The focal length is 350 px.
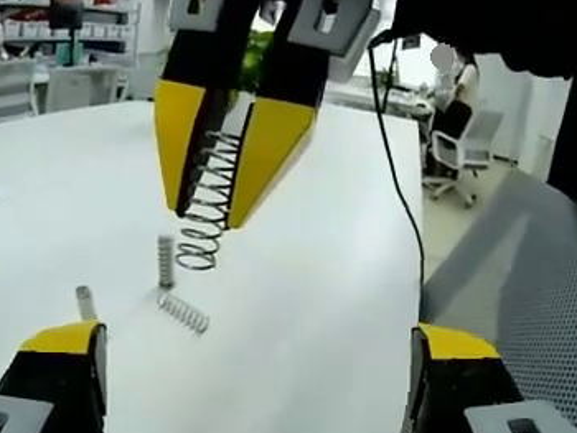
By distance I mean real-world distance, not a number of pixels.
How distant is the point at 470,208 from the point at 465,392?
339.1cm

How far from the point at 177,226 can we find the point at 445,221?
266.2 cm

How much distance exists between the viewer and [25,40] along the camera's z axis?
3.53 meters

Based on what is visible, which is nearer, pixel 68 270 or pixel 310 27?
pixel 310 27

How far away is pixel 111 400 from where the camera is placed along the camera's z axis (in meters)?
0.20

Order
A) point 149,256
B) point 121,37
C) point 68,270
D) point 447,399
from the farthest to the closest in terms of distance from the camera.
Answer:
point 121,37
point 149,256
point 68,270
point 447,399

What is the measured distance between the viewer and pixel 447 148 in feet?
9.57

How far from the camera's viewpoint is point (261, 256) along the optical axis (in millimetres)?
408

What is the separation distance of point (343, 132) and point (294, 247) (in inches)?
34.41

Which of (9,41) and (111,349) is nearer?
(111,349)

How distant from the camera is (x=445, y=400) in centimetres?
7.2

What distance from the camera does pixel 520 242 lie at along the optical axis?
0.27 m

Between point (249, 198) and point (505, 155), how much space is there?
18.125 ft

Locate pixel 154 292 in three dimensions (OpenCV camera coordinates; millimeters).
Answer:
(-128, 77, 317)

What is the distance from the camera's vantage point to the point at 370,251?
0.45m

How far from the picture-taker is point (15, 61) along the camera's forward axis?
202.0cm

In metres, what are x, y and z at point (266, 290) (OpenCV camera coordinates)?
(-0.022, 0.076, 0.349)
